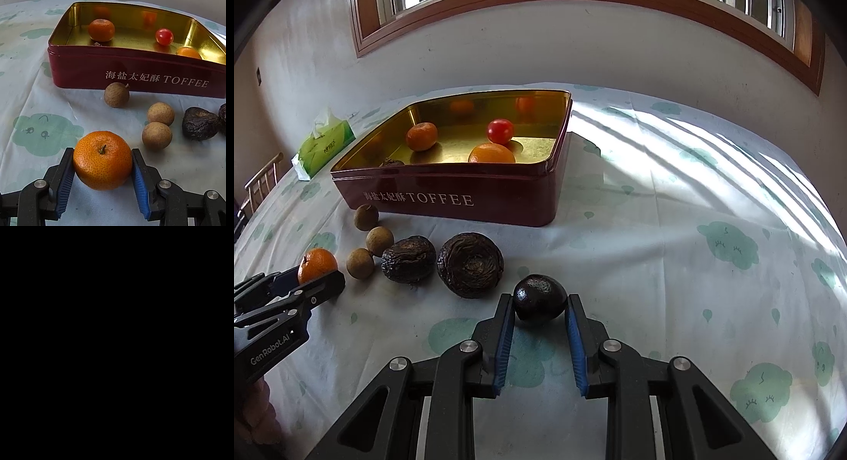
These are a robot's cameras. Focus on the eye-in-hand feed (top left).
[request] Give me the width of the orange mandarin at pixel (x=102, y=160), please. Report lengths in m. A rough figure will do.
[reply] Approx. 0.04 m.
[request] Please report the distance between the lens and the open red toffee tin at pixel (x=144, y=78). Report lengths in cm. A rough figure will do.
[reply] Approx. 16 cm.
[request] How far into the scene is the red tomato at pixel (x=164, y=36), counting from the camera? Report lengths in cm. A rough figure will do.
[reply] Approx. 24 cm.
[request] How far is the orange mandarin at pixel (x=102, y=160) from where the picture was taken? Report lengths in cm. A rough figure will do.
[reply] Approx. 9 cm.
